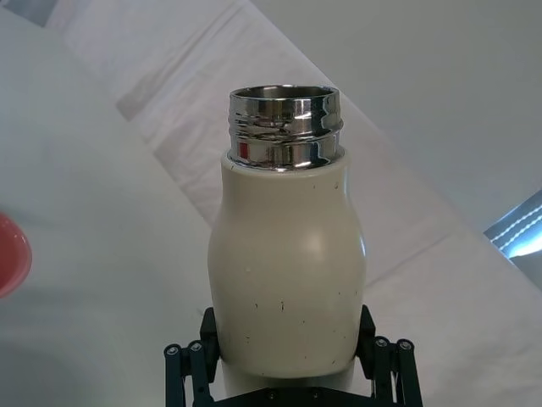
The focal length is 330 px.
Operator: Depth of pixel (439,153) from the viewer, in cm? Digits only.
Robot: 64
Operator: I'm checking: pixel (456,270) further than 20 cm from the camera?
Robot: Yes
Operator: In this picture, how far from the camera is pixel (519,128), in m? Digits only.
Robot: 0.62
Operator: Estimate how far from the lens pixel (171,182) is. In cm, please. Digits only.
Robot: 57
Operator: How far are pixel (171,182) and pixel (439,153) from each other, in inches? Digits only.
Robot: 20
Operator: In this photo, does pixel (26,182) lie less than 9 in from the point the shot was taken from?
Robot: No
